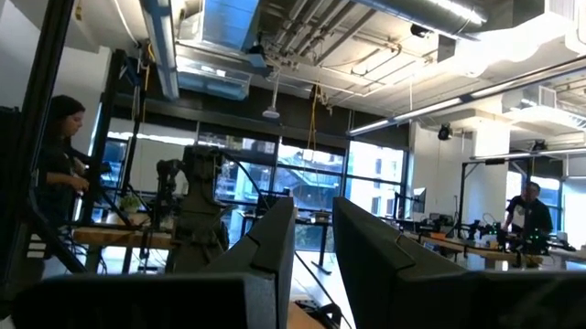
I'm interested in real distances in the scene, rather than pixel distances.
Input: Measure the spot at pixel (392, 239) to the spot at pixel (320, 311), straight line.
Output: ~800 mm
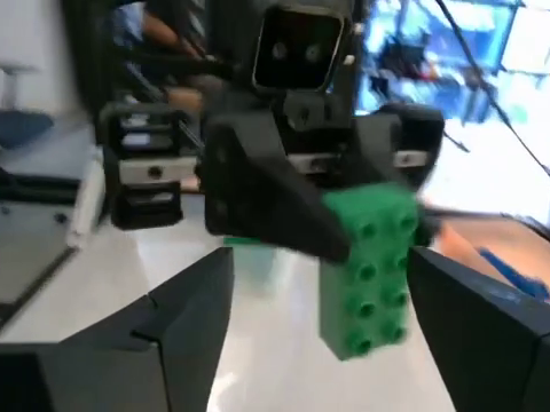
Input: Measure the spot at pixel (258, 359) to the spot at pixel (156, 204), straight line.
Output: ~237 mm
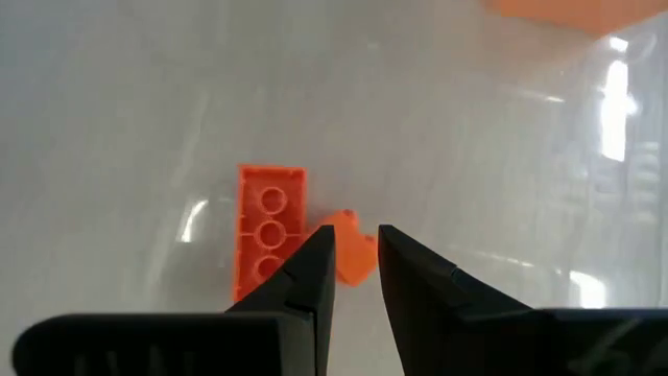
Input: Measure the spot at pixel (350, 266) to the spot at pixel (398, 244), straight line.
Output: ~59 mm
